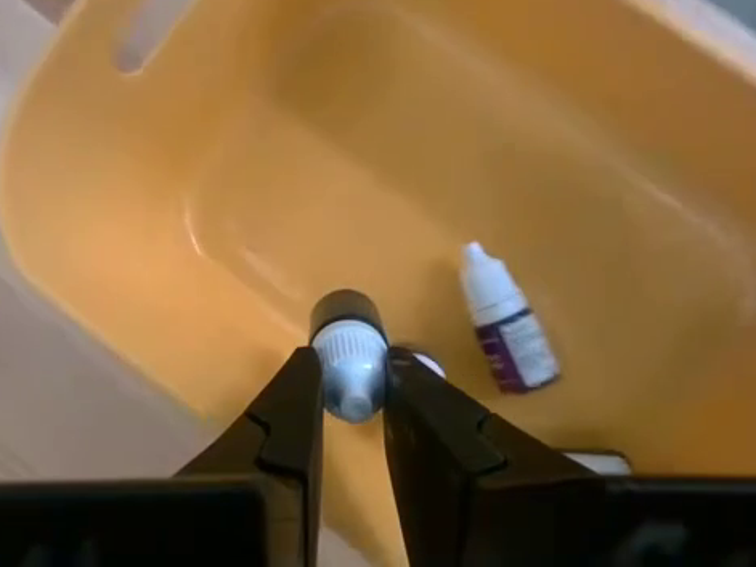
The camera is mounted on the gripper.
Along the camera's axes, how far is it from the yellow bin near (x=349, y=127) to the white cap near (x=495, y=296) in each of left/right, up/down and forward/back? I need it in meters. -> right 0.042, down 0.057, back 0.023
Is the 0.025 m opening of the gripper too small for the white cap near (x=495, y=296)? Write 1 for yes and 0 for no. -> 0
